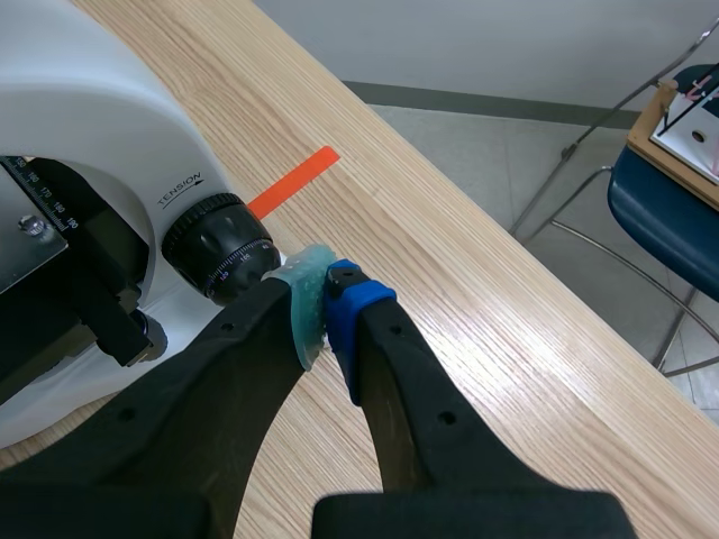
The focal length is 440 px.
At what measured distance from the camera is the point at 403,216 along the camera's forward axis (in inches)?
17.05

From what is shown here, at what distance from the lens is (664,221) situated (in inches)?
35.02

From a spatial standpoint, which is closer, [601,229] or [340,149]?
[340,149]

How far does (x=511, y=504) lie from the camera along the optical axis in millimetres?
45

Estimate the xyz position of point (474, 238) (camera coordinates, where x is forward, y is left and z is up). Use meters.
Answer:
(0.435, -0.106, 0.028)

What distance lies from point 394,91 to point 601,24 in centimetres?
55.6

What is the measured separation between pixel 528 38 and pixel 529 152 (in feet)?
1.25

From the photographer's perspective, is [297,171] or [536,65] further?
[536,65]

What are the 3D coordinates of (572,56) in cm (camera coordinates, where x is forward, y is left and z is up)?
(111.1, -52.5, 53.8)

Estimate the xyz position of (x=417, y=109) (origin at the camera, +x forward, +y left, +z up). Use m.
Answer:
(1.391, -0.160, 0.500)

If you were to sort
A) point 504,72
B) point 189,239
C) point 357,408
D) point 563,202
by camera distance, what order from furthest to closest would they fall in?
1. point 563,202
2. point 504,72
3. point 357,408
4. point 189,239

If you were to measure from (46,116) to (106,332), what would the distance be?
0.09 m

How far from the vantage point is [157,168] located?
20.5 centimetres

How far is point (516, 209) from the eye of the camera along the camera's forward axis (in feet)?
4.35

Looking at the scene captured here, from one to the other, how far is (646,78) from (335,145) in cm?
103.5

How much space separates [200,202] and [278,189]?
18.6 centimetres

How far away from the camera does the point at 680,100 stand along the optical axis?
2.909ft

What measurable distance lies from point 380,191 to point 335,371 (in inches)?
7.13

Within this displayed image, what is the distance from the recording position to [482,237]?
0.44 m

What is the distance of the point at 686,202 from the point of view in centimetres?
91.3

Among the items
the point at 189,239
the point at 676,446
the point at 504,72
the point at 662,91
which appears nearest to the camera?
the point at 189,239

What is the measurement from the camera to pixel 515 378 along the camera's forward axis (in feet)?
1.29

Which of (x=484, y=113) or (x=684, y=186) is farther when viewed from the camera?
(x=484, y=113)
